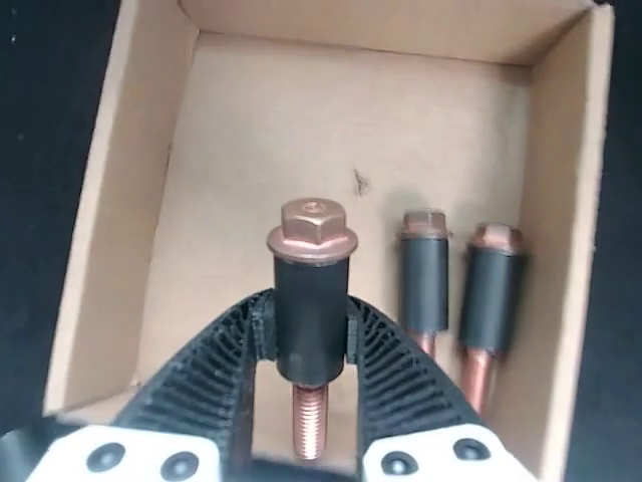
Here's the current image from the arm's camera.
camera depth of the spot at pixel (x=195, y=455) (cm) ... 7
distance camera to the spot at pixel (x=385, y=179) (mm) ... 178
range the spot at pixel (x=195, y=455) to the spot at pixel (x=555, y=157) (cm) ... 14
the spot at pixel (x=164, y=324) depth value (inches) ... 7
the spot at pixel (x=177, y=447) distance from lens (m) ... 0.07
